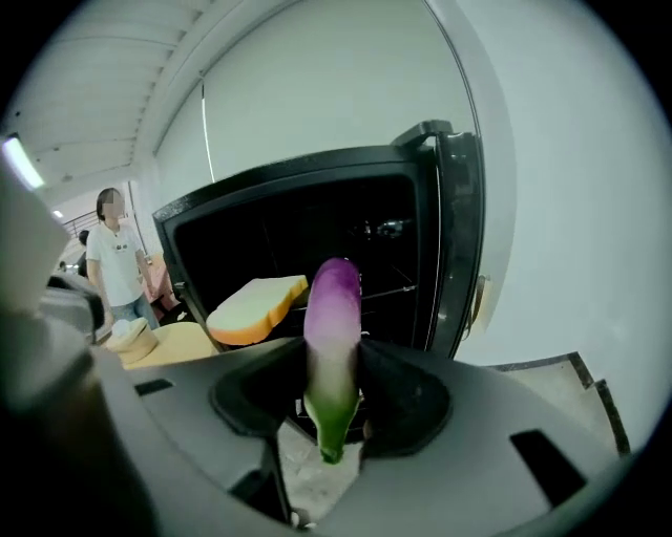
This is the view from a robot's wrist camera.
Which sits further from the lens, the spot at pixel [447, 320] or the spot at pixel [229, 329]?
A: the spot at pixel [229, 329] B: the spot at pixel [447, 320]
B
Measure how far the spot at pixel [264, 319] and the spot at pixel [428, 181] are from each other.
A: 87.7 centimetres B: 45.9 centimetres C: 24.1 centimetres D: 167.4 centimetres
C
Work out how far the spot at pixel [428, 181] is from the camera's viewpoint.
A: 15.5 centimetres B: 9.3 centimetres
A
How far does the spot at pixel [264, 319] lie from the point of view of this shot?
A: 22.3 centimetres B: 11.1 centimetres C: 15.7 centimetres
C
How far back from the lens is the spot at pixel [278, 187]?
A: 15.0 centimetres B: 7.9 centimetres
A
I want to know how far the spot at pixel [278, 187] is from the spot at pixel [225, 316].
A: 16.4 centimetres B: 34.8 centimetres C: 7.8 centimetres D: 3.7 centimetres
A
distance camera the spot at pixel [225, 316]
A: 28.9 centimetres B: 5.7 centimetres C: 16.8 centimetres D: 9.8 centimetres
C
